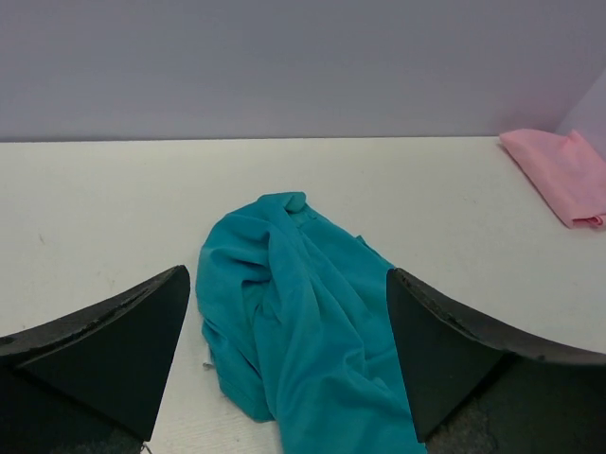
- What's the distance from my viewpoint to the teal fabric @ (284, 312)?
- Estimated at 39.9 centimetres.
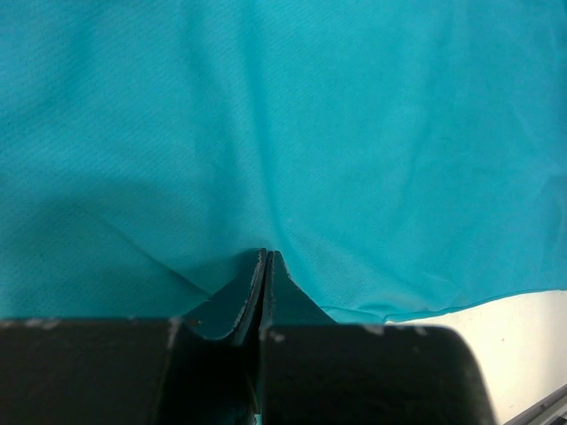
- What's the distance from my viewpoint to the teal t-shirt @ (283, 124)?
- Estimated at 15.8 centimetres.
